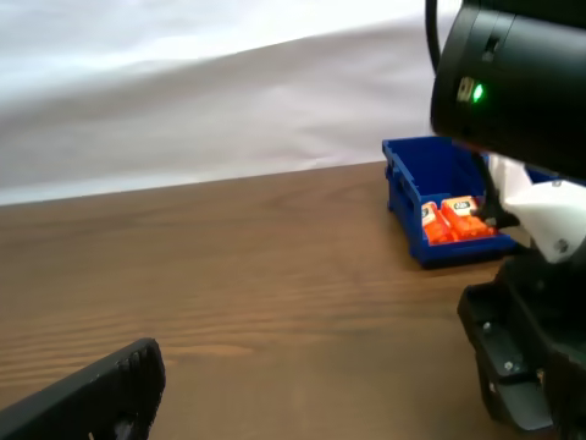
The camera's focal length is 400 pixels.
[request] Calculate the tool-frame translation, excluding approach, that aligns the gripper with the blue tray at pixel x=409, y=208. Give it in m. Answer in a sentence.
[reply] The in-plane displacement from the gripper axis to the blue tray at pixel x=409, y=208 amounts to 0.046 m to the right and 0.095 m down.
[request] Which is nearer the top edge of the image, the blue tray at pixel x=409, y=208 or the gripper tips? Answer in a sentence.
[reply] The blue tray at pixel x=409, y=208 is nearer the top of the image than the gripper tips.
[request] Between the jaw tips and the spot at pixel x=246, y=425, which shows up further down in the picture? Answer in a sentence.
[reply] In the picture, the spot at pixel x=246, y=425 appears further down.
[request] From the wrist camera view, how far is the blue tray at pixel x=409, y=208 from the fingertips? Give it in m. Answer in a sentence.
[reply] The blue tray at pixel x=409, y=208 sits 0.319 m from the gripper's fingertips.
